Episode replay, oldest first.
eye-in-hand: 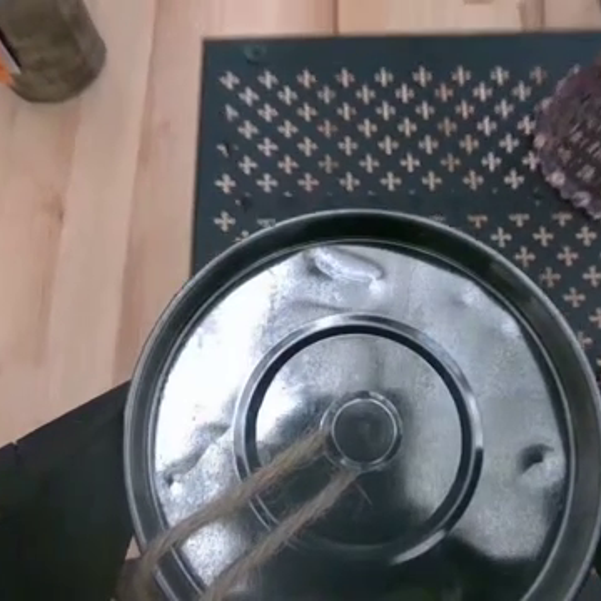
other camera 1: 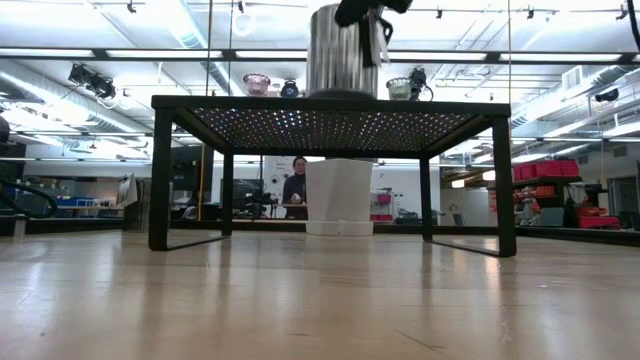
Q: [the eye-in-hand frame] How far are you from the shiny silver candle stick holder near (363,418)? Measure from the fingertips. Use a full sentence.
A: From the fingertips, the distance to the shiny silver candle stick holder near (363,418) comes to 1.8 centimeters.
